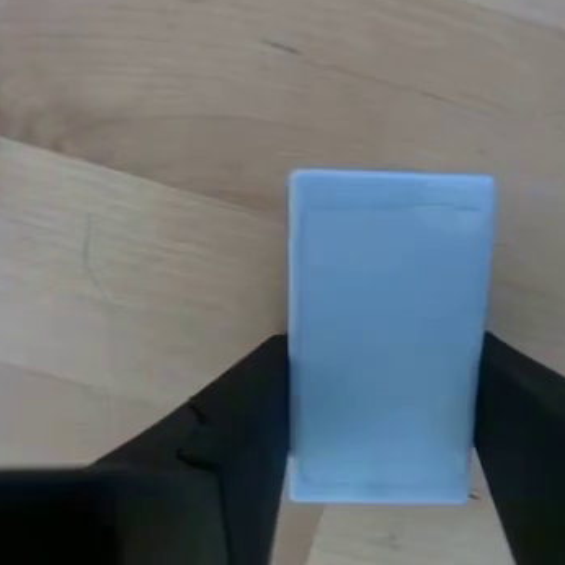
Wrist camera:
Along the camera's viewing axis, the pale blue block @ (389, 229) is 3.5 in out.
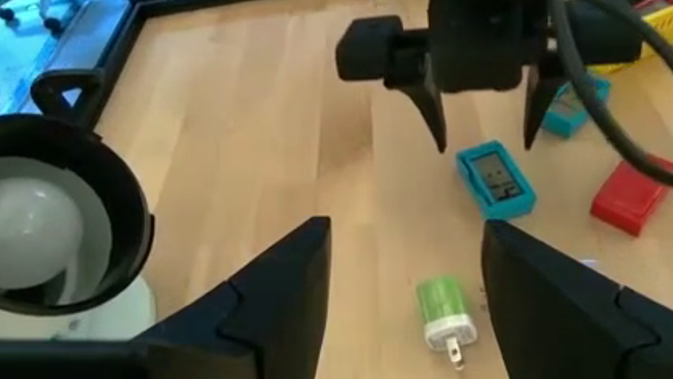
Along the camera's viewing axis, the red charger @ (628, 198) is 13.8 in out.
